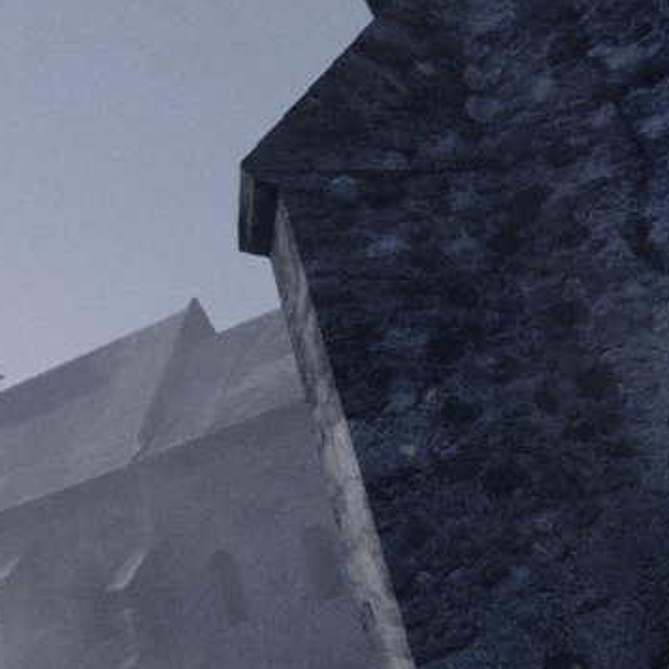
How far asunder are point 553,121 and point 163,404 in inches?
710

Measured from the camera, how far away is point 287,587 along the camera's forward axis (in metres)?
15.4

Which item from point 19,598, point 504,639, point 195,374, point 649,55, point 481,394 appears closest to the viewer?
point 504,639

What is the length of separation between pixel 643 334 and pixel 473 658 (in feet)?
5.25

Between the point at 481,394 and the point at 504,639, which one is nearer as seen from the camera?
the point at 504,639

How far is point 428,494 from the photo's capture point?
7.56 ft

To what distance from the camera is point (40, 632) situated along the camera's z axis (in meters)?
17.9

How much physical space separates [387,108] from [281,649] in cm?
1524

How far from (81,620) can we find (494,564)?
729 inches

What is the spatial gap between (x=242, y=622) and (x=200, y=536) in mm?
2586

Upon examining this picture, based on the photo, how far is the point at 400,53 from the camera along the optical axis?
10.4 ft

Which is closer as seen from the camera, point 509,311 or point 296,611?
point 509,311

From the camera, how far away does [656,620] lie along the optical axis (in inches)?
90.6

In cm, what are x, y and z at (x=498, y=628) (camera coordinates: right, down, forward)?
(63, 113, 214)

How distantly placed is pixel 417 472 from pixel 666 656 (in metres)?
1.33

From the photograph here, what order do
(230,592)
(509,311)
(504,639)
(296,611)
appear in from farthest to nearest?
1. (230,592)
2. (296,611)
3. (509,311)
4. (504,639)

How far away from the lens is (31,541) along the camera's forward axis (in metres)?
18.9

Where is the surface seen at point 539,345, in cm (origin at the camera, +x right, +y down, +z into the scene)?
(96, 6, 269)

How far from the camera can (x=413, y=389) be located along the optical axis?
8.14ft

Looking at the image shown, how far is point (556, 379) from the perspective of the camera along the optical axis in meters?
2.64

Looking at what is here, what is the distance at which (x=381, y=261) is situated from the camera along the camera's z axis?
8.88 feet

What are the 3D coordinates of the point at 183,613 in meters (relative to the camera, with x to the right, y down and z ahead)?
(-3.98, 7.62, 16.54)
